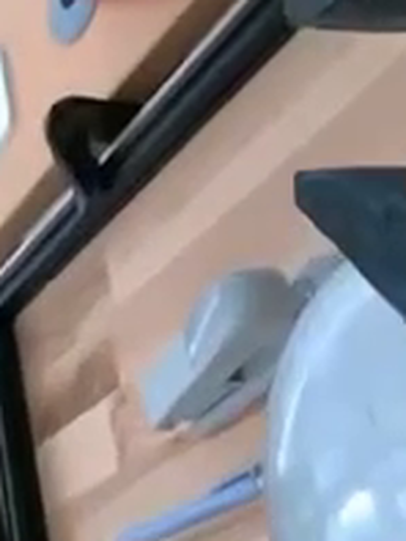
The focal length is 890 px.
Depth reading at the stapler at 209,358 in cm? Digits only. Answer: 38.7
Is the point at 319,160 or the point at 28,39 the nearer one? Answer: point at 319,160
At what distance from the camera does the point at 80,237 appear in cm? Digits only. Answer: 55.2
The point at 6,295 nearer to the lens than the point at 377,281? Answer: Nope
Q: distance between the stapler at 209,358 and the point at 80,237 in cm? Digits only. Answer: 19.2
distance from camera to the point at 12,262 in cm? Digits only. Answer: 59.9
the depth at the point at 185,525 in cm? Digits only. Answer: 46.1
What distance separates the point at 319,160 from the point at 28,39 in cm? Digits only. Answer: 33.4
